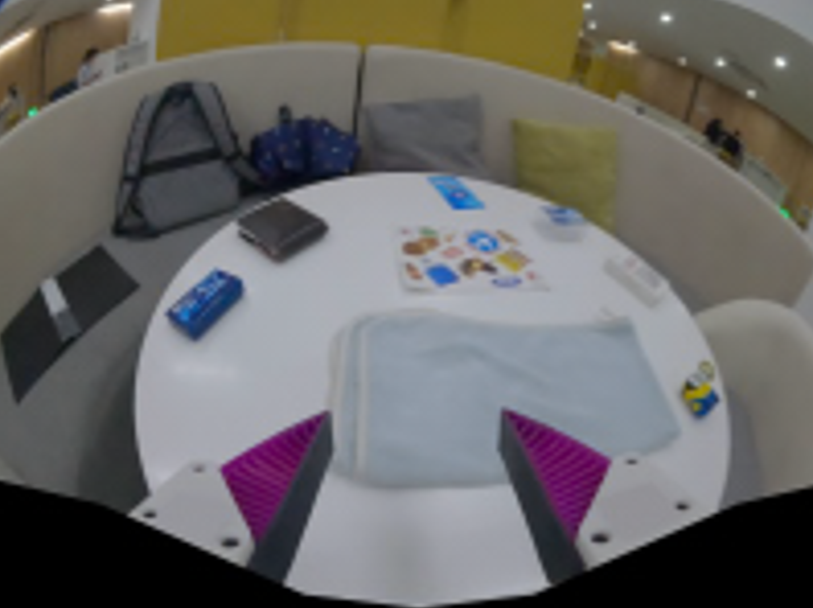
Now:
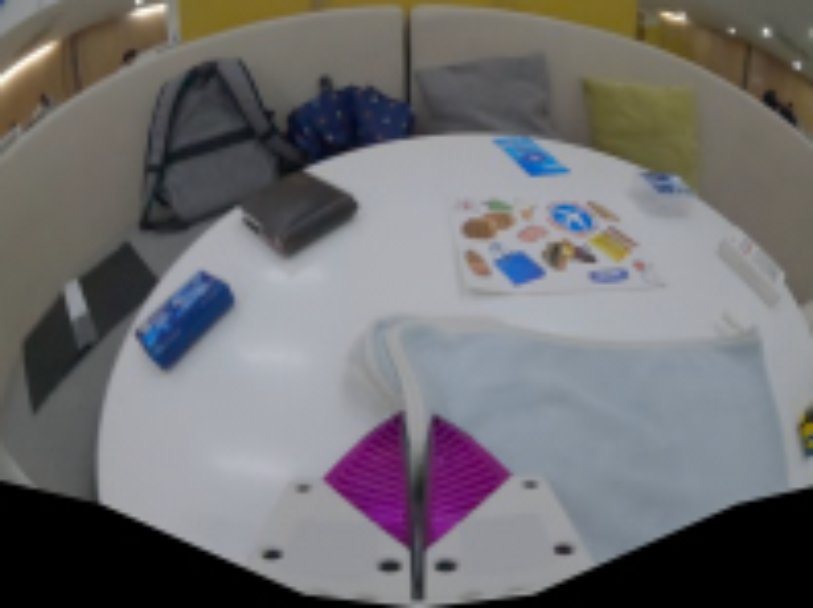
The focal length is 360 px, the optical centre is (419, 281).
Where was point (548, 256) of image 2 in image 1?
[462, 268]
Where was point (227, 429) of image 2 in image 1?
[251, 375]
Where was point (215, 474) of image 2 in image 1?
[244, 405]
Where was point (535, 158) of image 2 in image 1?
[460, 195]
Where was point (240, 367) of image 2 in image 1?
[254, 336]
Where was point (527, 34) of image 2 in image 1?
[467, 78]
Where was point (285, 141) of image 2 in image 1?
[248, 164]
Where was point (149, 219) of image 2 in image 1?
[122, 226]
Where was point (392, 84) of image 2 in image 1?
[343, 117]
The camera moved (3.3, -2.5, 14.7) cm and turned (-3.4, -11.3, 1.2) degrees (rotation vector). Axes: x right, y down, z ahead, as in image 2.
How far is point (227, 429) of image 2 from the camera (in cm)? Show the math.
Match in image 1: (251, 375)
Lens distortion: too large to triangulate
Depth by eye ~ 20.6 cm
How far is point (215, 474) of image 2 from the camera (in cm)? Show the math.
Match in image 1: (244, 405)
Lens distortion: too large to triangulate
Depth by eye ~ 18.1 cm
